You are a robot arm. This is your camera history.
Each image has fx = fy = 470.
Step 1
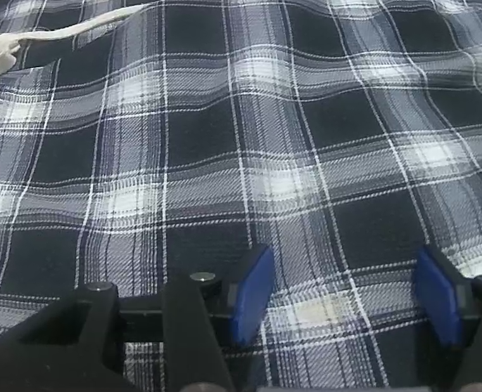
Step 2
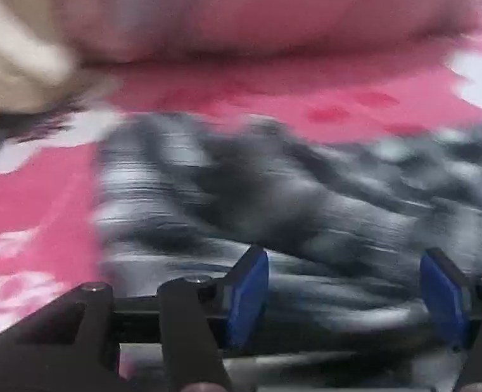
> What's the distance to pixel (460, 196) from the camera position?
291 millimeters.
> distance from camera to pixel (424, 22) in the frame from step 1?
235 millimeters.
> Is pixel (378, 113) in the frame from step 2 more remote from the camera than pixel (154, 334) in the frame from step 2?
Yep.
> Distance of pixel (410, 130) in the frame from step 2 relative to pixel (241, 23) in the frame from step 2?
224 millimeters.
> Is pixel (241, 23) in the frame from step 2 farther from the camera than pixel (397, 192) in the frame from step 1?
Yep.
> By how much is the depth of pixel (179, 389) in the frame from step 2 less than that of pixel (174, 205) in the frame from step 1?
111 millimeters.
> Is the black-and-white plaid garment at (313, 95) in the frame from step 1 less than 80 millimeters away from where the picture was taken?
Nope.
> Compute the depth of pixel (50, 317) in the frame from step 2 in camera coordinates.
90 millimeters.
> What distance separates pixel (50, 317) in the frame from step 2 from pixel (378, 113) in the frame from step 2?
404 millimeters.
